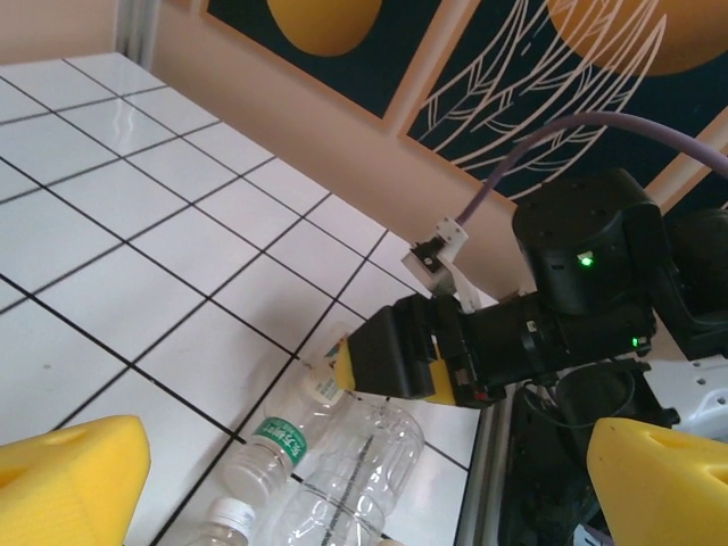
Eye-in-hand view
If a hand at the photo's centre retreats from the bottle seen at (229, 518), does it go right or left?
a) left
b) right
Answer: b
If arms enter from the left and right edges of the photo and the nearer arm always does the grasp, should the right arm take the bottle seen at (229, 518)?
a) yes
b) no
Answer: b
